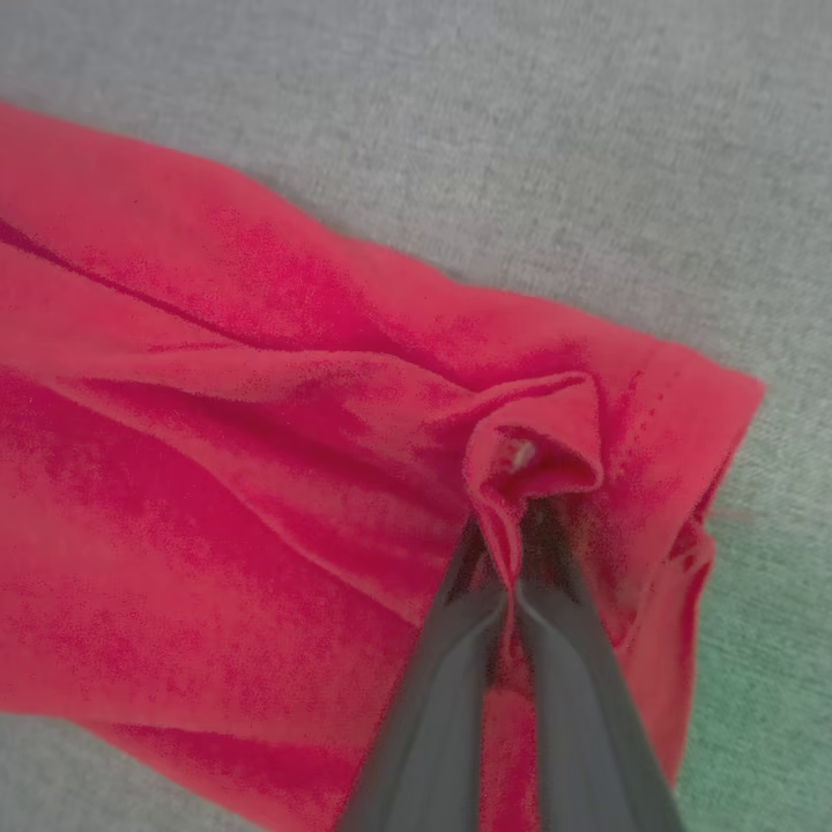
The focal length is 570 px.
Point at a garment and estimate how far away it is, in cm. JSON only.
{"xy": [151, 417], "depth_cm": 11.1}
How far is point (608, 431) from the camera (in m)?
0.10
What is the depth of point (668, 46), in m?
0.12
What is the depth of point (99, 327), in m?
0.11
